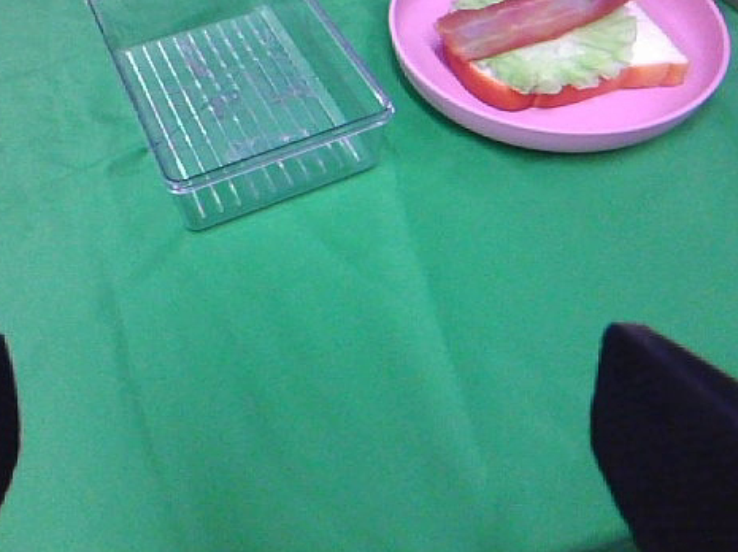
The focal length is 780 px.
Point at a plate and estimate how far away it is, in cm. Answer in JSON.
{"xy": [621, 118], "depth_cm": 47.9}
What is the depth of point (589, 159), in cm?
46.7
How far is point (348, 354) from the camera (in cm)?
39.1
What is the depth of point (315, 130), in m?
0.49
